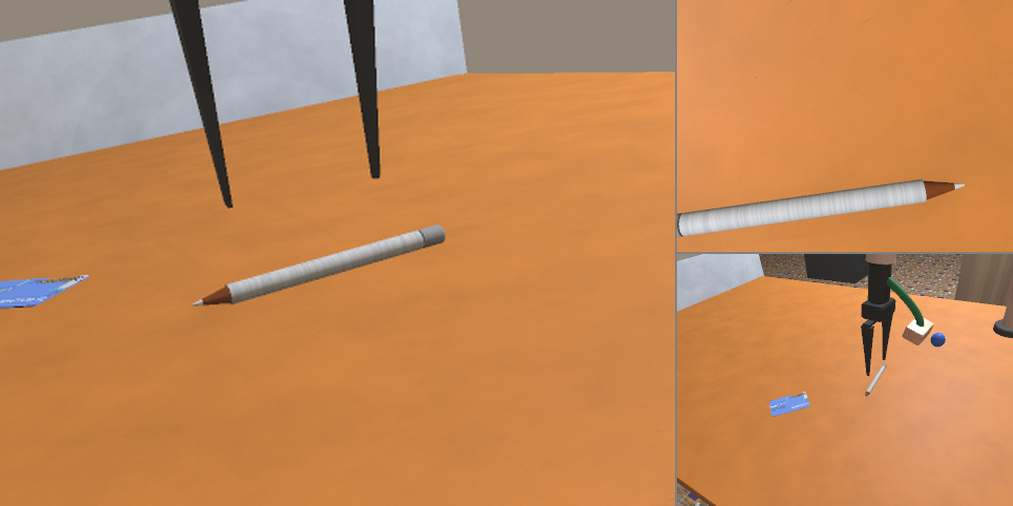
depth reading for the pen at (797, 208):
163 millimetres
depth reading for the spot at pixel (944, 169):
170 millimetres
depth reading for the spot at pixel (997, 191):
174 millimetres
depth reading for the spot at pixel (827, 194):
166 millimetres
